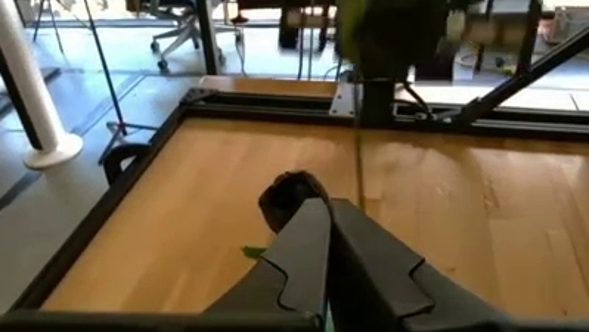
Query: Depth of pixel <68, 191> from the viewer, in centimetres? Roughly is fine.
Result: Estimated at 216 centimetres.
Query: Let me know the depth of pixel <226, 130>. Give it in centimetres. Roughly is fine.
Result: Close to 86 centimetres.
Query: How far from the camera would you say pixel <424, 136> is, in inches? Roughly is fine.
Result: 32 inches, roughly.
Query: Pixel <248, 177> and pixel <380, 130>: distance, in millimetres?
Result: About 251 millimetres, straight-line.
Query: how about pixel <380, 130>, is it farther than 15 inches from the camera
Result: Yes.
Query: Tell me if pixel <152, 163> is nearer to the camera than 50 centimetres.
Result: No.
